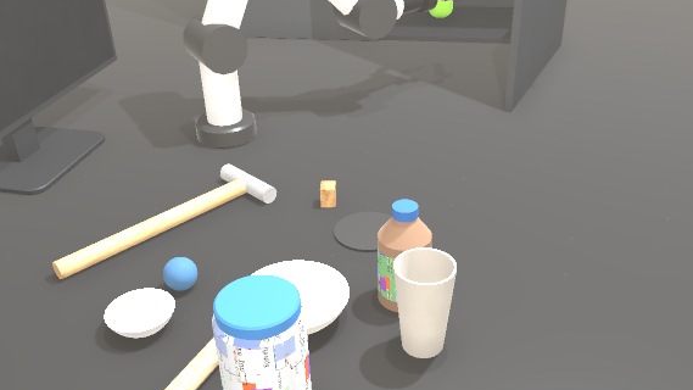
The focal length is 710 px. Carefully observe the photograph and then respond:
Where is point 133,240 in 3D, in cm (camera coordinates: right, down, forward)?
(-29.5, 6.3, 97.9)

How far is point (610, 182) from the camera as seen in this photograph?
3.623 feet

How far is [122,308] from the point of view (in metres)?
0.853

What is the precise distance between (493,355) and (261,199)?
447 mm

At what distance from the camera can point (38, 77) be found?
1213 mm

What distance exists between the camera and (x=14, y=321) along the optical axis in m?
0.861

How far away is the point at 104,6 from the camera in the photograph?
138.5 cm

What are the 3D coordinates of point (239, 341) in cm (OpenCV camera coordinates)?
(-9.4, 12.8, 61.6)

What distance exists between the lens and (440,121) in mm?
1317

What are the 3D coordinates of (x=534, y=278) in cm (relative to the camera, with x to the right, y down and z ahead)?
(24.0, 10.7, 90.0)

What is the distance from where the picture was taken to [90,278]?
3.053 feet

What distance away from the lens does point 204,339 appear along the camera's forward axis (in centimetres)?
82.1

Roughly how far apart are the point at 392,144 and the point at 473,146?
139 millimetres

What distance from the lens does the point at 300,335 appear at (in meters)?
0.637
